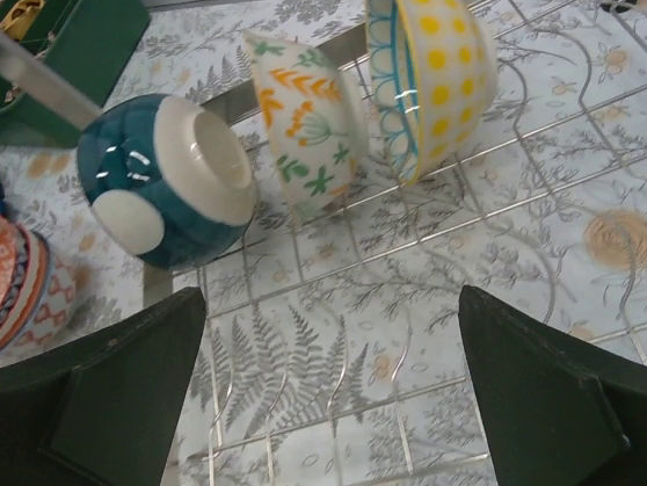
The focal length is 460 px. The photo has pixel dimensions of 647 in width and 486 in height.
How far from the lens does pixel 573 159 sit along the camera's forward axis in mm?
295

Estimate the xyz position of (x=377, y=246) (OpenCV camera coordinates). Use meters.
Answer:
(0.039, 0.002, 0.327)

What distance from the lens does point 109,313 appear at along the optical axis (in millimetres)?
409

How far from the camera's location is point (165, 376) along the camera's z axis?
4.57 inches

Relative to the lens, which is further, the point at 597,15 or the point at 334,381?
the point at 597,15

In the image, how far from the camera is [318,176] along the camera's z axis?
24.8 centimetres

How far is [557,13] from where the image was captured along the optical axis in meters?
0.345

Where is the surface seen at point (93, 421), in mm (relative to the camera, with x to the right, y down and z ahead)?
(-42, 32, 83)

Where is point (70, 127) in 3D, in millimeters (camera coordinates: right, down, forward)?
(-288, -132, 519)

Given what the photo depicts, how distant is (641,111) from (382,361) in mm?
234

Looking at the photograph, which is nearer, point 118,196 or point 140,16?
point 118,196

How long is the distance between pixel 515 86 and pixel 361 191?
0.457ft

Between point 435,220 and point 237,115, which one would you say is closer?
point 435,220

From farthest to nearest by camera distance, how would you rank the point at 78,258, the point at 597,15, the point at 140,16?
the point at 140,16, the point at 78,258, the point at 597,15

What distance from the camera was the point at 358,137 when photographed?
0.849ft

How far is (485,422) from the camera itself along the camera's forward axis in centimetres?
12.3

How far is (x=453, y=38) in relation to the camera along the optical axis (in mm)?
212

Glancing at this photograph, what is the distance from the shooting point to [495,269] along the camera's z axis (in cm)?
28.7

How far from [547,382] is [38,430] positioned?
0.087m

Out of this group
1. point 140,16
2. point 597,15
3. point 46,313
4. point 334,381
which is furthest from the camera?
point 140,16

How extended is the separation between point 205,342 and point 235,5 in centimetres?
39.4

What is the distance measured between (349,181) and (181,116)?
0.106 meters

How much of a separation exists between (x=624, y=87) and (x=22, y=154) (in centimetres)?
65.5
